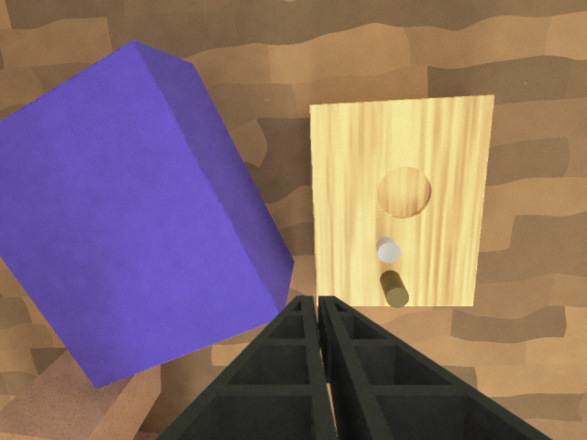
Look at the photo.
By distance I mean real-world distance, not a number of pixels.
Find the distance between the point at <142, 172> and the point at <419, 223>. ~5.8 in
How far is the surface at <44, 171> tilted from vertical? ~90°
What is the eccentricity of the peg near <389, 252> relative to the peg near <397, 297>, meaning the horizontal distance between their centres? ~0.8 in
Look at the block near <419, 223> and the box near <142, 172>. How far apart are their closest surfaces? ~0.6 in
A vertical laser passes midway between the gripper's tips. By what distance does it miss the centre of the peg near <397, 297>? ~1.9 in
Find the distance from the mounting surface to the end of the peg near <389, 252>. ~0.4 in
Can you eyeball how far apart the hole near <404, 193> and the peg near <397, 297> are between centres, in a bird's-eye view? ~2.1 in
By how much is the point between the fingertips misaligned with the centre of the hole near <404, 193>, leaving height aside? ~2.2 in
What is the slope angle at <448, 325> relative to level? ~0°
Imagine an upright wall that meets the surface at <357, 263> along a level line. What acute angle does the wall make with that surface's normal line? ~0°
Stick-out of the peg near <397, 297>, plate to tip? ~0.9 in
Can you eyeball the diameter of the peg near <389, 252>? ~0.5 in
